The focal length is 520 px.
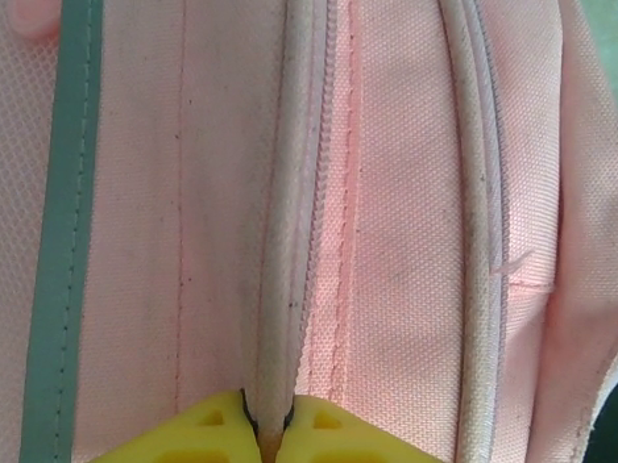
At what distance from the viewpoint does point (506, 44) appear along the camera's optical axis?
0.122 m

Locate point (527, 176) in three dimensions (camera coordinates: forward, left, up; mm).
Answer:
(121, -49, 12)

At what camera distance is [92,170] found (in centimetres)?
11.4

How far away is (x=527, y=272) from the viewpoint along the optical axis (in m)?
0.122

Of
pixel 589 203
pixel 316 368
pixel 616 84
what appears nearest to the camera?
pixel 316 368

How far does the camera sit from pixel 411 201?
11.0cm

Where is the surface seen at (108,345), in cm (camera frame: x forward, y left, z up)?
(11.1, 4.4, -2.5)

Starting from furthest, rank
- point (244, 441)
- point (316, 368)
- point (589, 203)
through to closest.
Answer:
point (589, 203) → point (316, 368) → point (244, 441)

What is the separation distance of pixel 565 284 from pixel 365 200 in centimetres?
5.7

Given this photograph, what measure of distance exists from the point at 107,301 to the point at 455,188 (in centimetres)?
7.9

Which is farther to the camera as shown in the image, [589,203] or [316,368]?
[589,203]

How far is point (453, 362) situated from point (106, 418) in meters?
0.076

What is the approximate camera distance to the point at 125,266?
0.113 m

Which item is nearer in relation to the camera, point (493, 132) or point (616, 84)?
point (493, 132)

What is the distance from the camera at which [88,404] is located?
110mm

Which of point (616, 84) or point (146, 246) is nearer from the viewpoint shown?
point (146, 246)

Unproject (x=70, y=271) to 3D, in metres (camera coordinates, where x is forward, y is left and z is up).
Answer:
(0.112, 0.054, -0.009)

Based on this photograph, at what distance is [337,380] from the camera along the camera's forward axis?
10.4 centimetres

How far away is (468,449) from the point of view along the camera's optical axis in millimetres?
108

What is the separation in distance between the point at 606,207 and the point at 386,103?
0.197 ft

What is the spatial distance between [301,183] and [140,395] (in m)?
0.061

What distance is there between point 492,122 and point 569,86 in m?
0.033

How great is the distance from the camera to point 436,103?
0.369 feet
